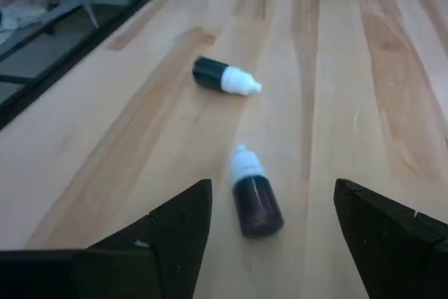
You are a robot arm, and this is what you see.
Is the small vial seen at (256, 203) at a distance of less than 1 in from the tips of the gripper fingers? Yes.
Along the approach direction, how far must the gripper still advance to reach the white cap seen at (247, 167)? Roughly 2.3 cm.
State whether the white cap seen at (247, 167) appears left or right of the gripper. It's left for the white cap seen at (247, 167).
